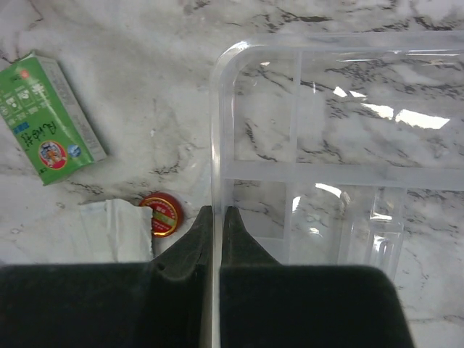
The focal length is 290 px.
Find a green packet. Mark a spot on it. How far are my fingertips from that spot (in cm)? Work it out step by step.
Where the fingertips would meet: at (222, 213), depth ≈ 14.9 cm
Green packet: at (40, 110), depth ≈ 13.8 cm
Forward = object depth - fingertip depth = 13.8 - 14.9 = -1.1 cm
Right of the fingertips ≈ -8.8 cm
Down from the fingertips ≈ -5.1 cm
Straight-line distance = √(forward² + right² + down²) = √((-1.1)² + (-8.8)² + (-5.1)²) = 10.2 cm
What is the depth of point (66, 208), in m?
0.178
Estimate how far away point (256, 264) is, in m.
0.077
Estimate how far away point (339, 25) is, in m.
0.126
